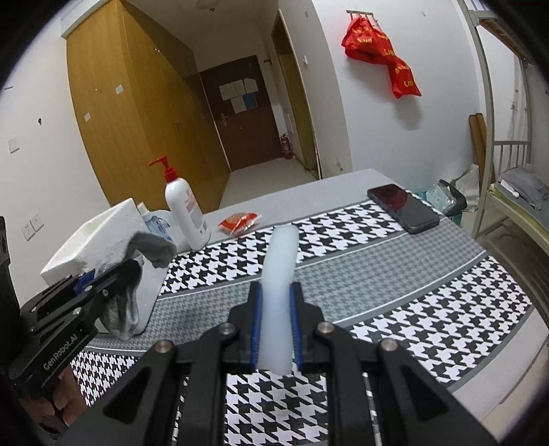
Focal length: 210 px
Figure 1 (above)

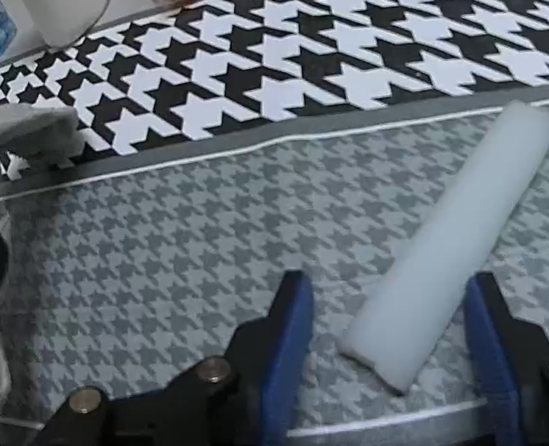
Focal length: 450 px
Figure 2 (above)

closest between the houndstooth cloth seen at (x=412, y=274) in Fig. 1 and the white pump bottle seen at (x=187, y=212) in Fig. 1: The houndstooth cloth.
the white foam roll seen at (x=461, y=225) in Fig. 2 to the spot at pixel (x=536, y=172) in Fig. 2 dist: 4 centimetres.
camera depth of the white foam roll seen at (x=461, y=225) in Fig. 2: 12 centimetres.
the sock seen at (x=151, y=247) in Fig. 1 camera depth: 18 centimetres.
